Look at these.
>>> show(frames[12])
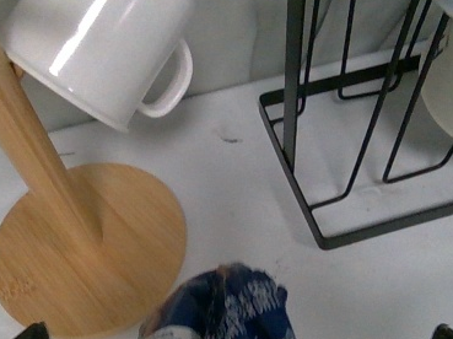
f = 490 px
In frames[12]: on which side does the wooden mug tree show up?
Left
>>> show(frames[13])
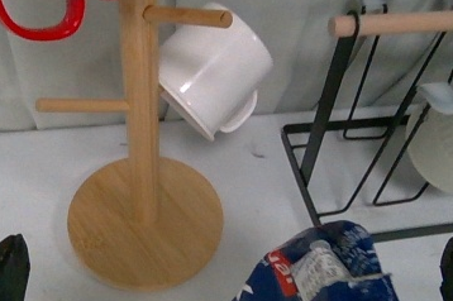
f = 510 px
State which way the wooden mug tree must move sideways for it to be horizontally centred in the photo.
Right
